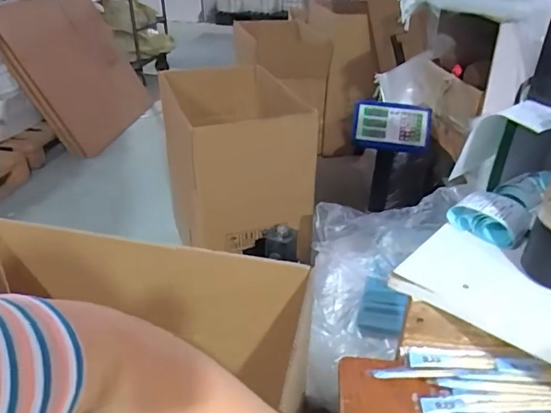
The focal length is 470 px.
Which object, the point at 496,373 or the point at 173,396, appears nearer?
the point at 173,396

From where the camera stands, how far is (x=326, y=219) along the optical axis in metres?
1.174

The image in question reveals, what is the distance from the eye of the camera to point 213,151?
4.273 feet

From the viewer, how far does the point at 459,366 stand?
565 millimetres

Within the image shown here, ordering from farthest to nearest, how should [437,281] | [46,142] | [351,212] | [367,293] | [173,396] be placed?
[46,142] → [351,212] → [367,293] → [437,281] → [173,396]

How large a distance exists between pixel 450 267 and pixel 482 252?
6.2cm

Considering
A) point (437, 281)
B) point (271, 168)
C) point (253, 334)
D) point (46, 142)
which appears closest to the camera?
point (437, 281)

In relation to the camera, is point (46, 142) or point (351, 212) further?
point (46, 142)

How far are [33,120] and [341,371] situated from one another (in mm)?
2075

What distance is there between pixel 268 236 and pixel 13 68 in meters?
1.677

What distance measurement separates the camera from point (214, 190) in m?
1.450

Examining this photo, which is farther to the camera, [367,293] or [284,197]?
[284,197]

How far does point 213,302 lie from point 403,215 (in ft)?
2.209

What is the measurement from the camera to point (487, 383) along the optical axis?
54.8cm

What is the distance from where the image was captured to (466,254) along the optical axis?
0.589 meters

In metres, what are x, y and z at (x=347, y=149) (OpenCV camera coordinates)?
(0.346, -0.277, 2.264)

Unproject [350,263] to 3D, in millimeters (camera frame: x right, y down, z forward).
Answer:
(164, 124, 1021)

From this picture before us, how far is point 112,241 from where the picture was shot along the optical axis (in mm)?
721

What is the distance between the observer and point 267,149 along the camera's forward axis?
1308 millimetres

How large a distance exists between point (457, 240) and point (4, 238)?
686 millimetres

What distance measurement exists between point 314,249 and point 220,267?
0.461 m

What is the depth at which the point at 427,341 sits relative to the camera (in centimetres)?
58.0

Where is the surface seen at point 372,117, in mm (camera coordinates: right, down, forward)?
(302, -279, 1466)
